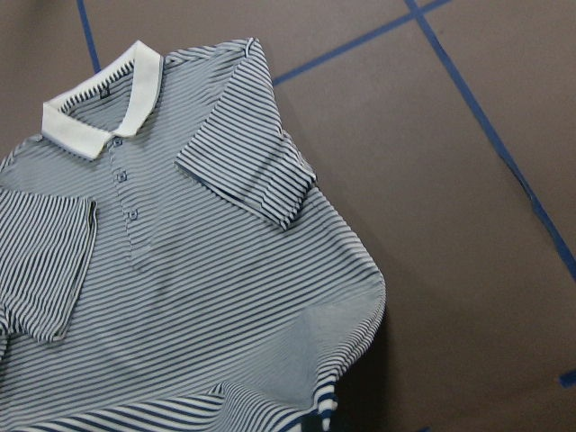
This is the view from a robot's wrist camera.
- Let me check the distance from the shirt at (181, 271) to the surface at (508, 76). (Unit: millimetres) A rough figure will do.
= 408
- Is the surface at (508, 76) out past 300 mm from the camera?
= yes
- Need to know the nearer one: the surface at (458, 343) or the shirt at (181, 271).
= surface at (458, 343)
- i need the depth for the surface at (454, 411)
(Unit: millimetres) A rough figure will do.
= 367
